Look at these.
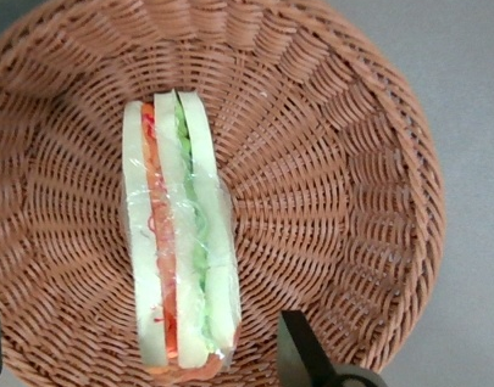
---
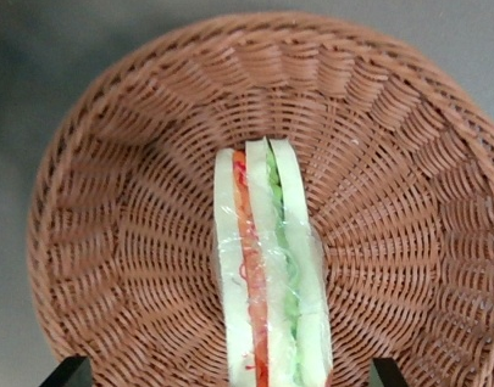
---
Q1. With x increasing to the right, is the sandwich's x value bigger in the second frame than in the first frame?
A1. Yes.

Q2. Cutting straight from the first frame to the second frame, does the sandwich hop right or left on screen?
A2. Right.

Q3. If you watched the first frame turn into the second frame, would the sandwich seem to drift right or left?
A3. Right.

